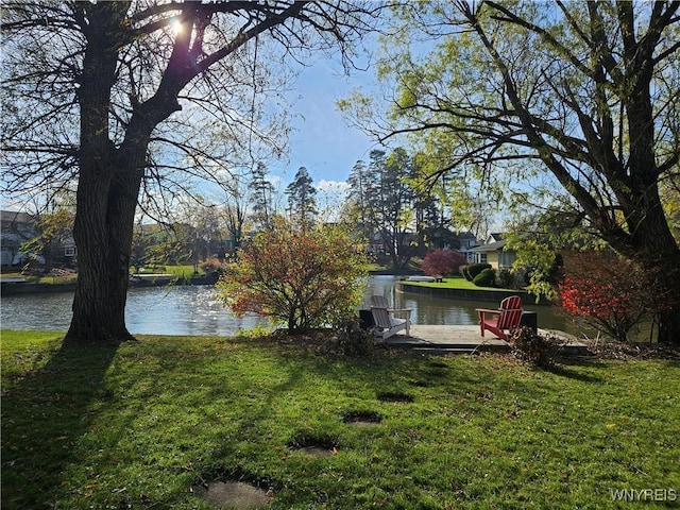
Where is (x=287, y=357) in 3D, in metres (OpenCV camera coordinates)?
(-0.84, 1.63, 6.85)

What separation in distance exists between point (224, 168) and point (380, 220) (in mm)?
47430

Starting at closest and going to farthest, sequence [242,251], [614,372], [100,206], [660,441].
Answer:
[660,441], [614,372], [100,206], [242,251]

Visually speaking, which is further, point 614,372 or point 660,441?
point 614,372

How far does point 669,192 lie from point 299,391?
1089 centimetres

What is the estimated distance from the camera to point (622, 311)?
8.69 meters

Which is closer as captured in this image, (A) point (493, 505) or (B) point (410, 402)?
(A) point (493, 505)

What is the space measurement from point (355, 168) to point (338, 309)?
49.0 metres

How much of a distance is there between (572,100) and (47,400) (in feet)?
30.6

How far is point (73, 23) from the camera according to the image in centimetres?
690

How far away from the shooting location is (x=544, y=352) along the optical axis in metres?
6.75

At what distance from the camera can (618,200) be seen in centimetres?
863

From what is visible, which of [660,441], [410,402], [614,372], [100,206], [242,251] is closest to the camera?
[660,441]

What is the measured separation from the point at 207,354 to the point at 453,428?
442cm

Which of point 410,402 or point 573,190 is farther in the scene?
point 573,190

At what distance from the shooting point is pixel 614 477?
3.04 meters

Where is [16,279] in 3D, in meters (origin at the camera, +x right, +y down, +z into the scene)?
(-22.93, 1.77, 30.50)

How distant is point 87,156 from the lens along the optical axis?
7.23 meters

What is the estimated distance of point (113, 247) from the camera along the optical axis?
25.4ft

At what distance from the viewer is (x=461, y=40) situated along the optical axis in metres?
10.1

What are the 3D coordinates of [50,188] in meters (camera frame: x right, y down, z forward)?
(-5.08, -1.16, 7.54)

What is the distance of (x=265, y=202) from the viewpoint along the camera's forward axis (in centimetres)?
1231

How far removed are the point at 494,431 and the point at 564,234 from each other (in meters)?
7.55
